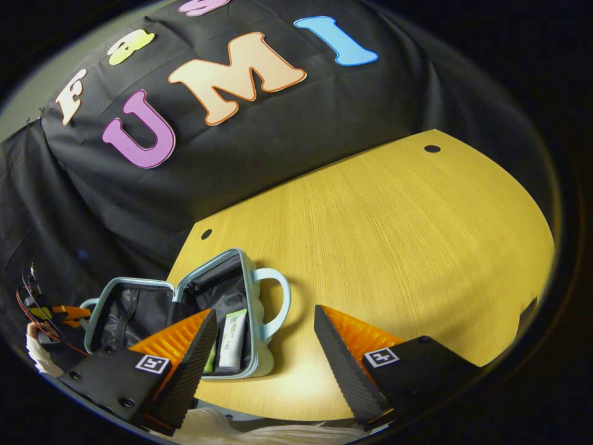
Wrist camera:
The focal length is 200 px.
* **viewer distance to the open suitcase at <188, 309>:** 0.382m.
* **the spot at pixel <236, 170> observed depth:** 0.649m.
* **Euclidean the spot at pixel <359, 202>–the desk at <391, 235>:** 0.150m.
* **range offset the desk at <391, 235> behind the tube at <233, 339>:** 0.111m.
* **the spot at pixel <359, 202> z distance from camera:** 0.505m.
* **which nearer the spot at pixel <333, 152> vs the spot at pixel <251, 316>:** The spot at pixel <251, 316>.
